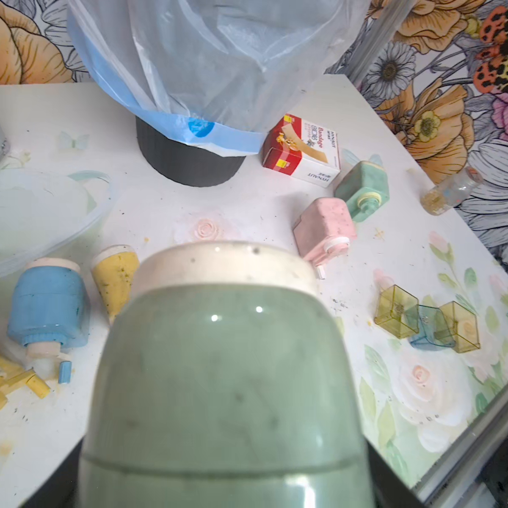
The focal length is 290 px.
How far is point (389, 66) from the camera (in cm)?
73.7
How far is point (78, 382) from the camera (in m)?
0.299
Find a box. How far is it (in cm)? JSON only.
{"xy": [301, 147], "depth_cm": 51.5}
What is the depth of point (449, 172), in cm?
67.7
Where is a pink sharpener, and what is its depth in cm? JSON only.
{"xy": [324, 228], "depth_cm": 39.8}
